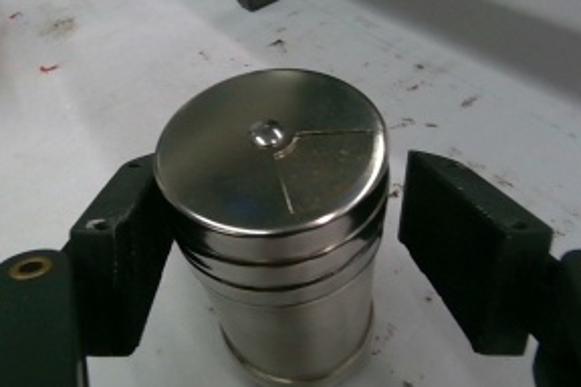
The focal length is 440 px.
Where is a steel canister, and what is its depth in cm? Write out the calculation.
Pixel: (273, 174)
Opposite edges: (176, 232), (380, 232)
Apparent span = 380 - 176 = 204 px
Real span: about 3.4 cm
Distance = focal length * real span / apparent span = 440 * 3.4 / 204 = 7.3 cm
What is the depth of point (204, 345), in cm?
13.2
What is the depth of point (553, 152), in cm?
16.2
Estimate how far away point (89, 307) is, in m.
0.069
